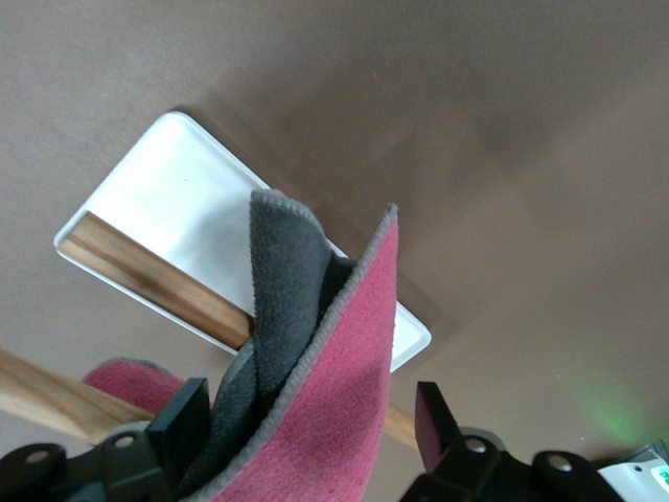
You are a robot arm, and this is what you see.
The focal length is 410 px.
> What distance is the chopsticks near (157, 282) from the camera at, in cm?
It's roughly 13.3cm from the lens.
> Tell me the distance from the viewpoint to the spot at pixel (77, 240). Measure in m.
Depth: 0.119m.
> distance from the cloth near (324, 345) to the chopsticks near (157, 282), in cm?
Just about 6.0cm.
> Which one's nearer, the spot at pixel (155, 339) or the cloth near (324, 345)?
the cloth near (324, 345)
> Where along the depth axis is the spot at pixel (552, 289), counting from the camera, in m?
The spot at pixel (552, 289) sits about 0.325m away.
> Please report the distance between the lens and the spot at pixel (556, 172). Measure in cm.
26.8cm.
